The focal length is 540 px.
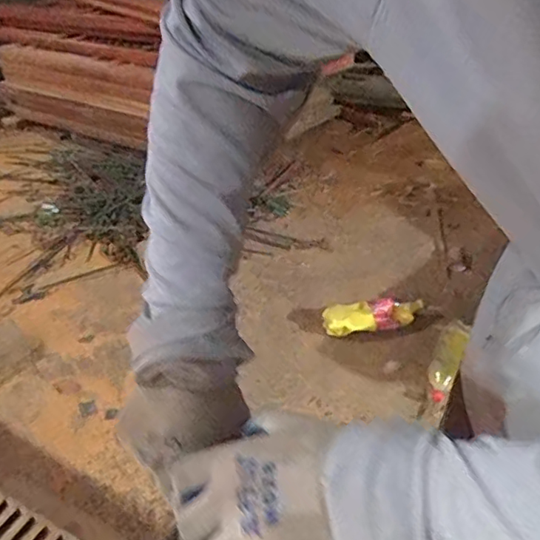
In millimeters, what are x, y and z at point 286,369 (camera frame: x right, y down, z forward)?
(51, 306, 1671)

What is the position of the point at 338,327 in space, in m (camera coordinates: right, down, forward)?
(0.217, 0.182, 1.723)

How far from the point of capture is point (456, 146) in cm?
27.7

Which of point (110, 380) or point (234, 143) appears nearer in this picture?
point (234, 143)

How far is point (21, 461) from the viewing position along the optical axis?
1434mm

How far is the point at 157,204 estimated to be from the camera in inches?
15.33

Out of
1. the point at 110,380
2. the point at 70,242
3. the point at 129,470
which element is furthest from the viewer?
the point at 70,242

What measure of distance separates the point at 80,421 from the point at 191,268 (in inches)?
53.10

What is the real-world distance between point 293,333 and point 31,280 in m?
1.120

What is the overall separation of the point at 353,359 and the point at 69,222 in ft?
5.340

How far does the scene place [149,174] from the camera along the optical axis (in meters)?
0.387

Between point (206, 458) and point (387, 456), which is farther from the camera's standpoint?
point (206, 458)

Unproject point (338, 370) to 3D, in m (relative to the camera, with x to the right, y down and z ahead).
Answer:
(0.205, 0.300, 1.625)

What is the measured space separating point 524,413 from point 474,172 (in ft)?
0.635

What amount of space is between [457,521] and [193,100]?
28.7 centimetres

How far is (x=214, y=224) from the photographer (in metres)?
0.392

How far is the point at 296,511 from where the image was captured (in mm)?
295

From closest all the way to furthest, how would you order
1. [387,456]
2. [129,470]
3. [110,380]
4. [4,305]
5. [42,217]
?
[387,456] < [129,470] < [110,380] < [4,305] < [42,217]

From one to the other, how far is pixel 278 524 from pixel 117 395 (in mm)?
1481

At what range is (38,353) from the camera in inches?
71.13

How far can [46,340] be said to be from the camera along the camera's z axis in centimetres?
185.6

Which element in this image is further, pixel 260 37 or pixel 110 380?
pixel 110 380

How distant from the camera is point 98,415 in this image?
1.586 m
